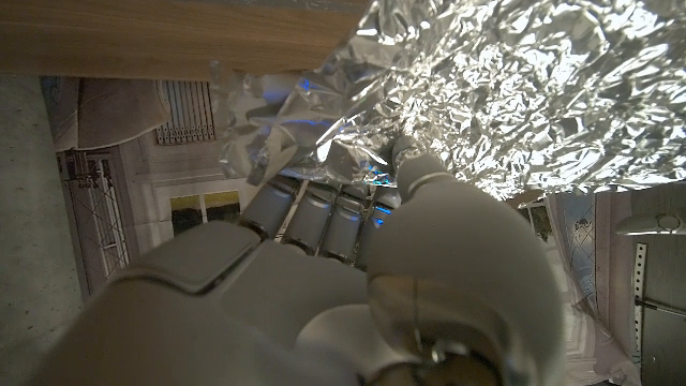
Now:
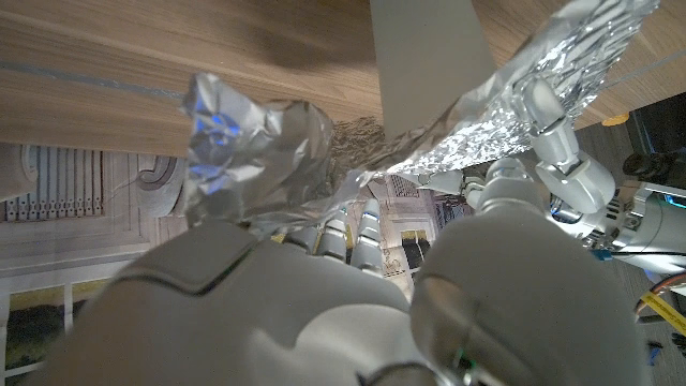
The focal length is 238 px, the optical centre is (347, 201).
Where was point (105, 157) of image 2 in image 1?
[210, 87]
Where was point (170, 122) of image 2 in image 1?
[254, 40]
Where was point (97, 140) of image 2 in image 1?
[203, 72]
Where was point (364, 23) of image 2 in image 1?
out of view
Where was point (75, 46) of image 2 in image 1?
out of view
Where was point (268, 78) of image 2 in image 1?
out of view
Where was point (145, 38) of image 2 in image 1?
out of view
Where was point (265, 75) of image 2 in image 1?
out of view
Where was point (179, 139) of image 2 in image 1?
[264, 62]
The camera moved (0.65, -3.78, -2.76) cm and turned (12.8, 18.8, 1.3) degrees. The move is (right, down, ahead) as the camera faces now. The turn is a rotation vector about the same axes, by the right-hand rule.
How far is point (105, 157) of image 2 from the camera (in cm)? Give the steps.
In image 1: (210, 87)
Lens distortion: small, but non-square pixels can throw off triangulation
Depth by eye: about 51.4 cm
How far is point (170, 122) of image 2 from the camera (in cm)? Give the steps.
In image 1: (254, 40)
Lens distortion: small, but non-square pixels can throw off triangulation
Depth by eye: about 42.5 cm
